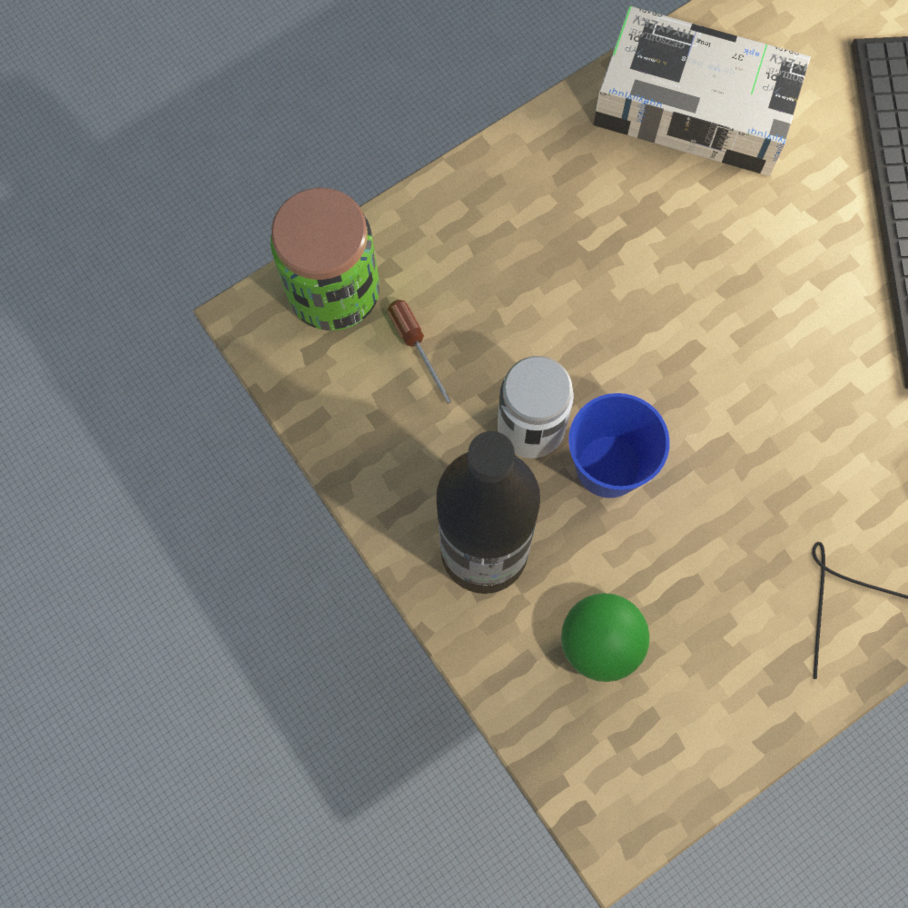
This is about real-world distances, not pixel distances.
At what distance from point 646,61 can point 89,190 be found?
3.476 ft

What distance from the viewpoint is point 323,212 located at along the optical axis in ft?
3.42

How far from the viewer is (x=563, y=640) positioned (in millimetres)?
1020

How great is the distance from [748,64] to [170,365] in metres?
0.99

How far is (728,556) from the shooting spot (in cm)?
108.2

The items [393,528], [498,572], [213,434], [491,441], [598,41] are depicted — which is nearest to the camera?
[491,441]

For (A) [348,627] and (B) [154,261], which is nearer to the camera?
(A) [348,627]

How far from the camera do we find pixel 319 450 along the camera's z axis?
111.3cm

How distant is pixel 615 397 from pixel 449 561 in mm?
196

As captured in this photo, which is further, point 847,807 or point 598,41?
point 598,41

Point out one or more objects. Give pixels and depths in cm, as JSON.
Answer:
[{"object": "ball", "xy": [605, 637], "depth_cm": 99.2}, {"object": "box", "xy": [700, 91], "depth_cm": 114.3}]

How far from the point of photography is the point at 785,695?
1.05m

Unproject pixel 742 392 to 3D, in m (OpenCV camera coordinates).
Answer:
(0.260, -0.055, 1.124)

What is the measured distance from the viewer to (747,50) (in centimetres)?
115.5

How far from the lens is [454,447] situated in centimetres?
111.2

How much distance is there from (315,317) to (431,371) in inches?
4.51

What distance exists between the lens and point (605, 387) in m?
1.13

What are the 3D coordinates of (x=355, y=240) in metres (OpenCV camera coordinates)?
(-0.082, -0.178, 1.035)
